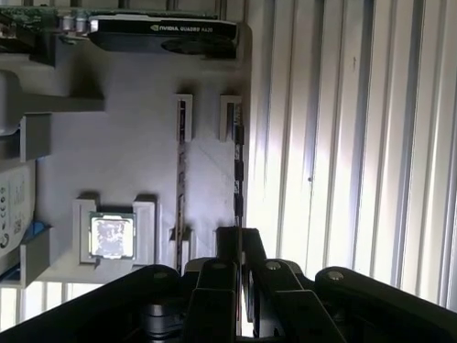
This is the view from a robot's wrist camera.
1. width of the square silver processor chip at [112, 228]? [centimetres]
3.5 centimetres
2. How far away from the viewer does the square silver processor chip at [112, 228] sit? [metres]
0.283 metres
